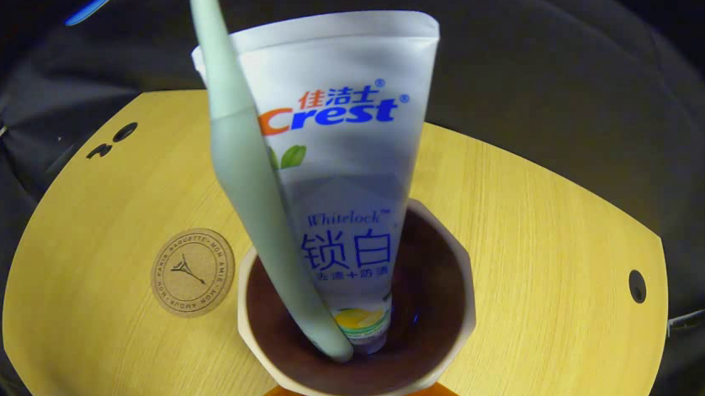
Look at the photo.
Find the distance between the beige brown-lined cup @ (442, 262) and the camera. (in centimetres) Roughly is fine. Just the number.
9
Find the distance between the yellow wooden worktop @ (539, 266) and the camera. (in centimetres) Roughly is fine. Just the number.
23
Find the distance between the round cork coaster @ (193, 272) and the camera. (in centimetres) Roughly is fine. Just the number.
21
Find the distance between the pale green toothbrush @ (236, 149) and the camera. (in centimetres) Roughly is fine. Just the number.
6
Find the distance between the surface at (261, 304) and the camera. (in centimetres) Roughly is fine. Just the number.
9
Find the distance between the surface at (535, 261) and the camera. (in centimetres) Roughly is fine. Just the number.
23
